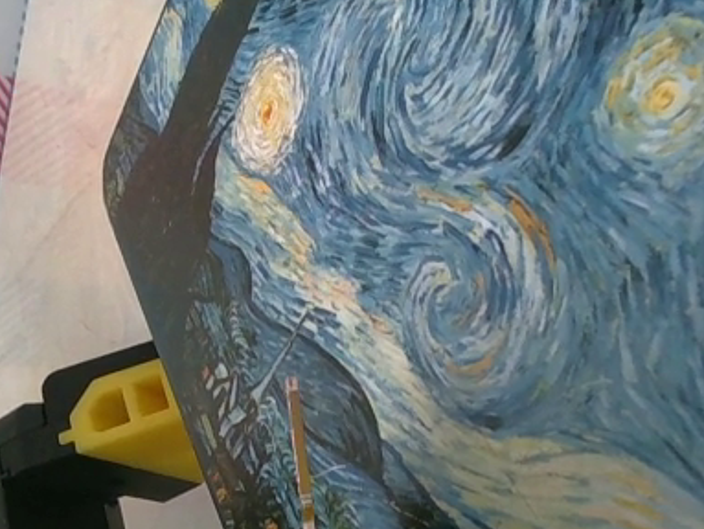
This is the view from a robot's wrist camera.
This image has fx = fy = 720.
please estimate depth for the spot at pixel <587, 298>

The camera is 82 millimeters from the spot at pixel <587, 298>.

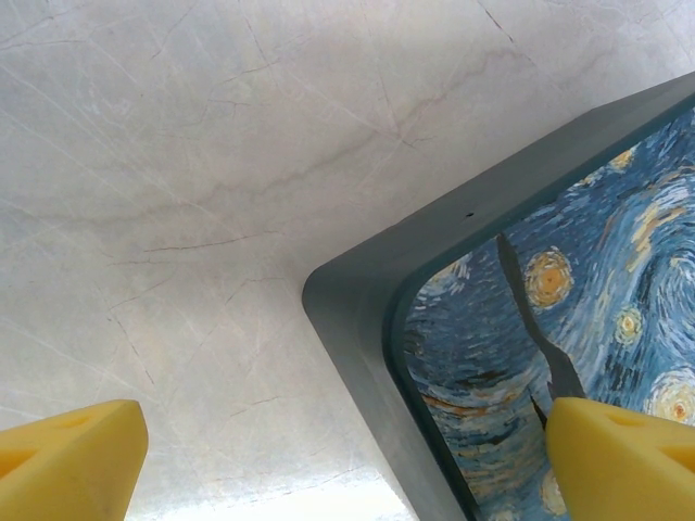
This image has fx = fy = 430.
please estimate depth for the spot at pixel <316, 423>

The camera is 154 millimeters from the spot at pixel <316, 423>.

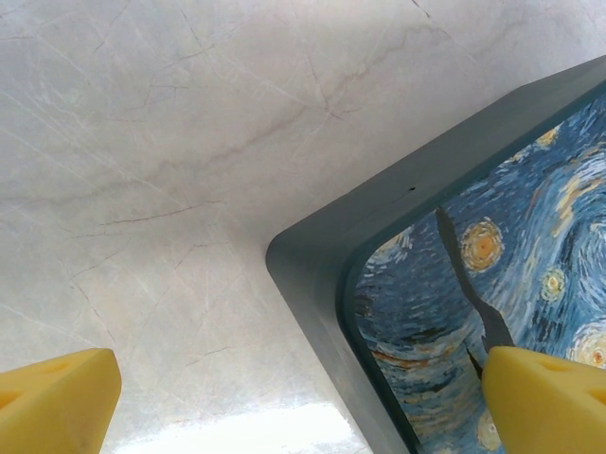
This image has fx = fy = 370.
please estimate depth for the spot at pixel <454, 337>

The camera is 88 millimeters from the spot at pixel <454, 337>.

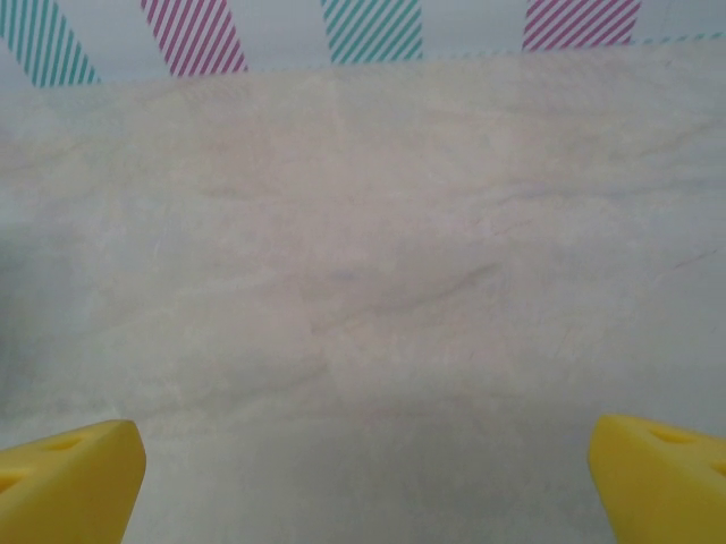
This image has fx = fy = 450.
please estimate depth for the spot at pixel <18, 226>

The camera is 304 millimeters from the spot at pixel <18, 226>.

